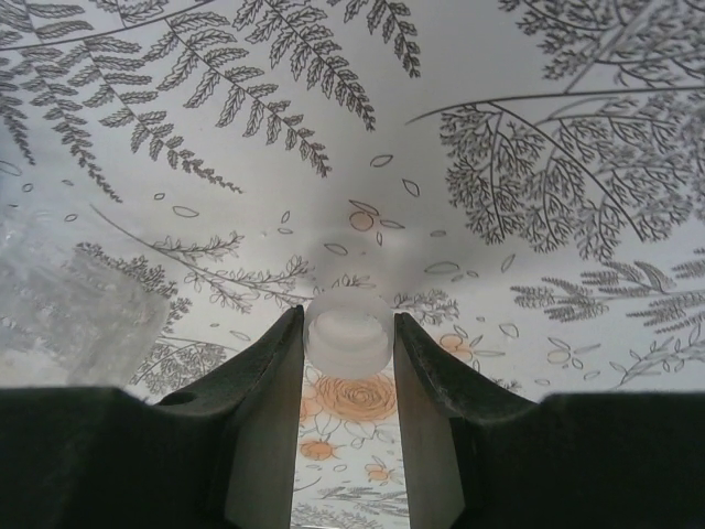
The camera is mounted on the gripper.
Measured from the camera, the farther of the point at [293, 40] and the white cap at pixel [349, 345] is the white cap at pixel [349, 345].
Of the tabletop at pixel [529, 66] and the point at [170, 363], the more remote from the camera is the point at [170, 363].
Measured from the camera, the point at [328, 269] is 15.1 cm away.
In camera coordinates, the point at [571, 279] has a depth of 14.2 cm.
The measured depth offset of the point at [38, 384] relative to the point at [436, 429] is 15.4 cm.
